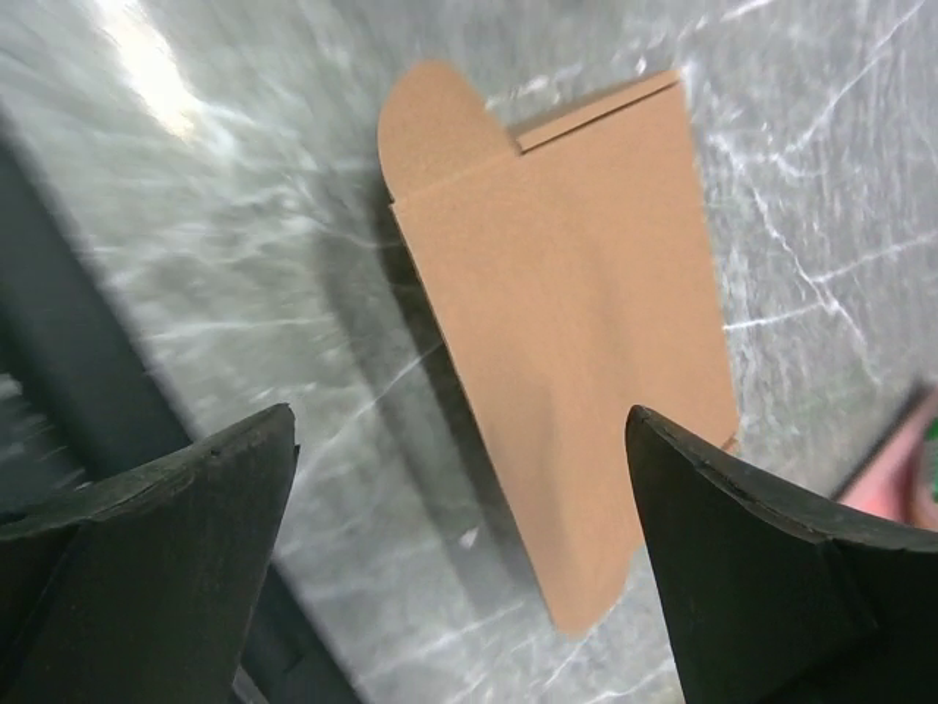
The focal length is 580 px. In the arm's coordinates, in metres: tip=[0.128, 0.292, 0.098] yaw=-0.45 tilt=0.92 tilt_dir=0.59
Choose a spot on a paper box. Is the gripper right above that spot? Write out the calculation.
Paper box: at (554, 231)
Spot straight below the gripper: (346, 375)
Offset right in the picture ≈ 0.056 m
Offset up in the picture ≈ 0.052 m
Picture right, in the arm's axes = (cos(yaw), sin(yaw)) = (cos(-0.45), sin(-0.45)) = (0.900, -0.435)
Picture up, in the arm's axes = (-sin(yaw), cos(yaw)) = (0.435, 0.900)
Move = offset right × picture right + offset up × picture up = 0.056 × (0.900, -0.435) + 0.052 × (0.435, 0.900) = (0.073, 0.022) m
New position = tip + move = (0.128, 0.292) + (0.073, 0.022) = (0.201, 0.314) m
Length of the move = √(0.073² + 0.022²) = 0.076 m
Lined up (within 0.02 m)? 0.076 ≥ 0.02, so no
